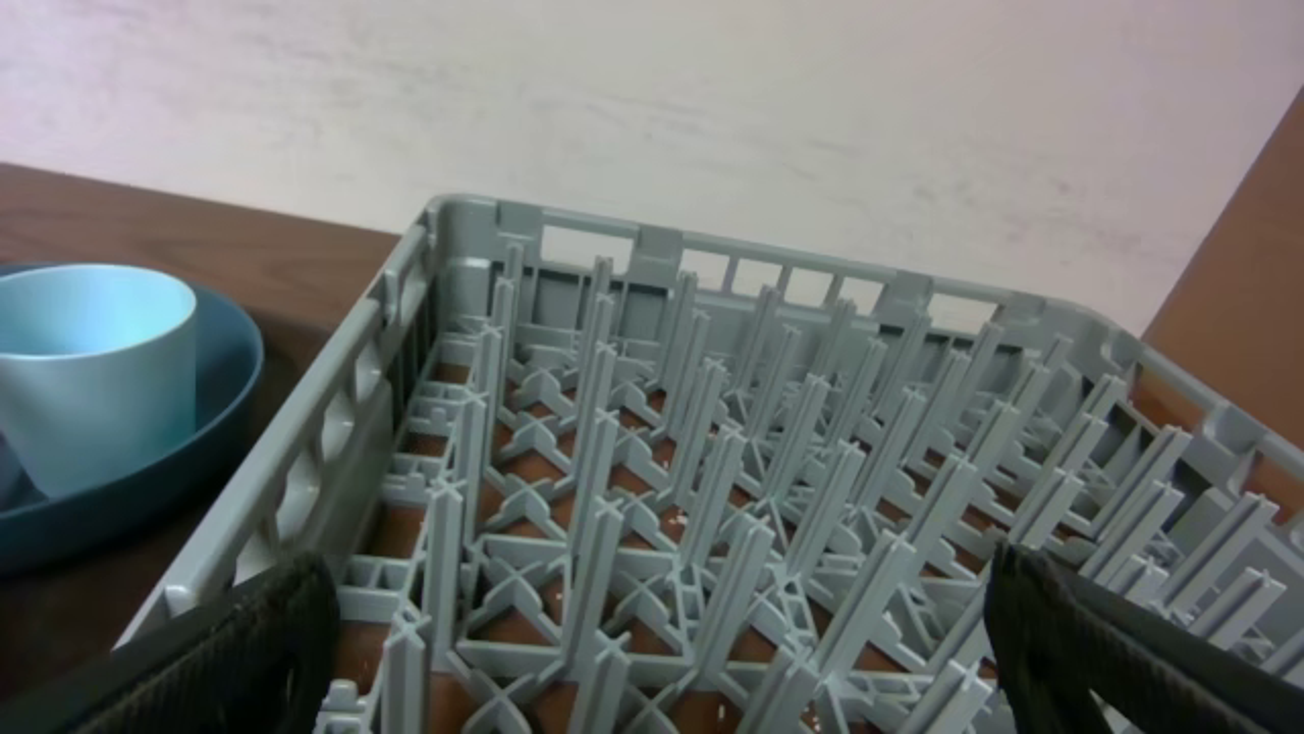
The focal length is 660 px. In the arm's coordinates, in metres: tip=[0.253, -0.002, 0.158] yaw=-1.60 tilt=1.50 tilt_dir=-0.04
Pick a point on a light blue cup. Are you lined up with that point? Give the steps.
Light blue cup: pixel (96, 319)
Where the gripper would land, going straight down: below the image
Gap right in the image ≈ -0.231 m
Gap up in the image ≈ 0.195 m
Image right, in the arm's axes = (cos(yaw), sin(yaw)) = (cos(-1.60), sin(-1.60)) = (-0.029, -1.000)
Image up, in the arm's axes = (-sin(yaw), cos(yaw)) = (1.000, -0.029)
Move = gap right · image right + gap up · image up = -0.231 · (-0.029, -1.000) + 0.195 · (1.000, -0.029) = (0.202, 0.225) m
Goal = tip + move = (0.253, -0.002) + (0.202, 0.225) = (0.455, 0.223) m
Distance to move = √(0.202² + 0.225²) = 0.302 m
Lined up (within 0.02 m)? 0.302 ≥ 0.02, so no
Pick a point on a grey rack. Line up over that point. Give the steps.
Grey rack: pixel (522, 435)
Where the gripper would land, going straight down: below the image
Gap right in the image ≈ -0.044 m
Gap up in the image ≈ 0.232 m
Image right, in the arm's axes = (cos(yaw), sin(yaw)) = (cos(-1.60), sin(-1.60)) = (-0.029, -1.000)
Image up, in the arm's axes = (-sin(yaw), cos(yaw)) = (1.000, -0.029)
Move = gap right · image right + gap up · image up = -0.044 · (-0.029, -1.000) + 0.232 · (1.000, -0.029) = (0.233, 0.037) m
Goal = tip + move = (0.253, -0.002) + (0.233, 0.037) = (0.486, 0.035) m
Distance to move = √(0.233² + 0.037²) = 0.236 m
Lined up already (within 0.02 m)? 0.236 ≥ 0.02, so no
